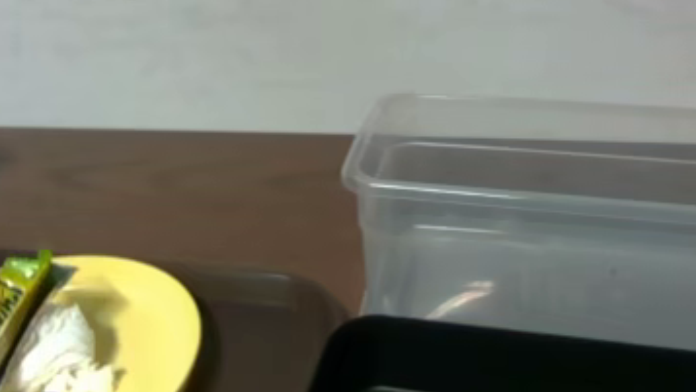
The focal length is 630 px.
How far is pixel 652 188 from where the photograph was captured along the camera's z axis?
396 mm

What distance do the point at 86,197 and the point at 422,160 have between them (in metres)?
0.286

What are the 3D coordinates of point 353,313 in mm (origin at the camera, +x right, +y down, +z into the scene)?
(4, 71, 380)

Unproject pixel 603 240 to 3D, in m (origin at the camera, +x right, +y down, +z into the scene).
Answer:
(0.126, 0.022, 0.306)

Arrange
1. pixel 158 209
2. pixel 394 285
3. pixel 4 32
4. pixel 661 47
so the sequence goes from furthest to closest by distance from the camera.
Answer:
pixel 4 32 > pixel 661 47 > pixel 158 209 > pixel 394 285

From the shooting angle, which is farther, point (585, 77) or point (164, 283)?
point (585, 77)

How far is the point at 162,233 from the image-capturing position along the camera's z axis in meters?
0.472

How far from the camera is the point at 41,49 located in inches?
24.77

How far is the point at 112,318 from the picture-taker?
0.370m

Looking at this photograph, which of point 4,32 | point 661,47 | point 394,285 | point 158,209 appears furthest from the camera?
point 4,32

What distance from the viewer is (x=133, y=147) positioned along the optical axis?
0.612 m

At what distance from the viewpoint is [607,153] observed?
39.2 centimetres

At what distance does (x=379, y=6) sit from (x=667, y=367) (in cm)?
39.6

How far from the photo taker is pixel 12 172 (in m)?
0.574

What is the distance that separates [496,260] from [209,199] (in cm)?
26.8

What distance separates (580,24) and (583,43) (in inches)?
0.71

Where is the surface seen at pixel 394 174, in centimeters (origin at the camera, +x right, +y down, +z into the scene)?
(3.0, -1.3, 39.8)

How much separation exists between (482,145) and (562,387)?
0.164m

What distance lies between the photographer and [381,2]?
56.6cm

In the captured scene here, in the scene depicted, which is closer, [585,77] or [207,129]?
[585,77]

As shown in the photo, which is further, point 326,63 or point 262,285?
point 326,63

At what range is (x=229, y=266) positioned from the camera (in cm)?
42.1

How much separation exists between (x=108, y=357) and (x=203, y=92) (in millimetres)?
341
